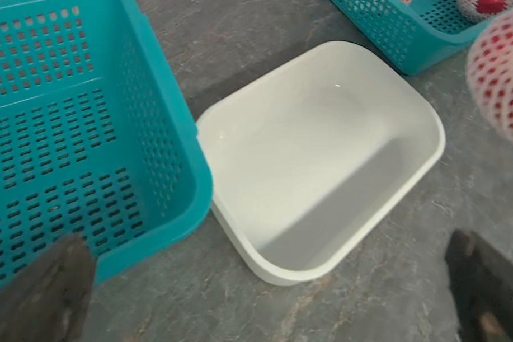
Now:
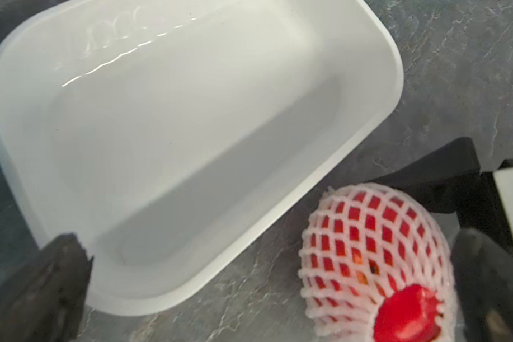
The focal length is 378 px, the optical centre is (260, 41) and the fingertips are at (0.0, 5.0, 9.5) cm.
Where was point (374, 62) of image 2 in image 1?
[421, 128]
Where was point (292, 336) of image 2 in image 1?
[392, 329]
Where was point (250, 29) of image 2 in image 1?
[330, 110]
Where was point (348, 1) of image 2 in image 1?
[396, 85]
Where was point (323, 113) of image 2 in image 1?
[390, 166]
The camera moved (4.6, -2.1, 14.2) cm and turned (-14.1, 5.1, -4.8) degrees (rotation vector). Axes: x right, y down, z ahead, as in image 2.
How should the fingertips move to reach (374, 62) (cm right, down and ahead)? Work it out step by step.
In image 1: (421, 128)
Lens distortion: small, but non-square pixels can throw off triangulation
Depth by eye ≈ 28.8 cm
Right of the camera = (x - centre x) * depth / focal length = (374 - 260) * 28.8 / 378 = 8.7 cm
Down from the camera = (y - centre y) * depth / focal length = (62 - 41) * 28.8 / 378 = 1.6 cm
Offset = (right, down, depth) - fingertips = (8.7, 1.6, 28.8) - (0.0, 5.0, 9.5) = (8.7, -3.4, 19.3) cm
Would closing now pinch that exact spot? no
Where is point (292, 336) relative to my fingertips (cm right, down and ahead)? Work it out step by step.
In image 1: (392, 329)
Lens distortion: small
Without the rotation = (392, 329) rotated by (14.1, -5.1, 4.8) degrees = (323, 206)
Disparity in y = 206 - 336 = -130 px
Pixels from centre = 206 - 41 = 165 px
Depth = (focal length * move down - pixels from centre * move ahead) / disparity = (378 * (-2.1) - 165 * 14.2) / (-130) = (-793.8 - 2343) / (-130) = -3136.8 / (-130) = 24.1 cm
Right of the camera ≈ 2.0 cm
Down from the camera ≈ 17.7 cm
Offset = (right, down, depth) - fingertips = (2.0, 17.7, 24.1) - (0.0, 5.0, 9.5) = (2.0, 12.7, 14.6) cm
Would closing now pinch that exact spot? no
